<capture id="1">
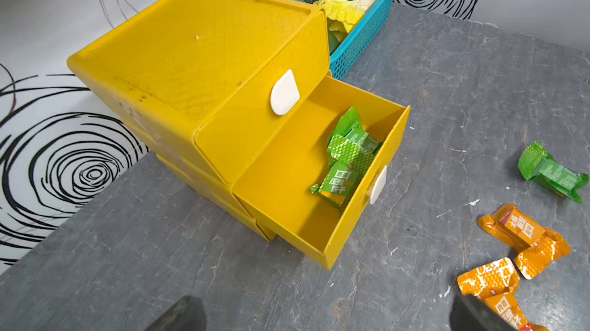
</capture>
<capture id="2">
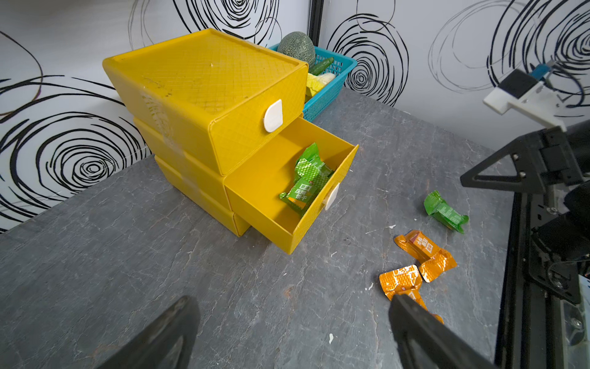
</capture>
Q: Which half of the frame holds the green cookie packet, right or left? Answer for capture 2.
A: right
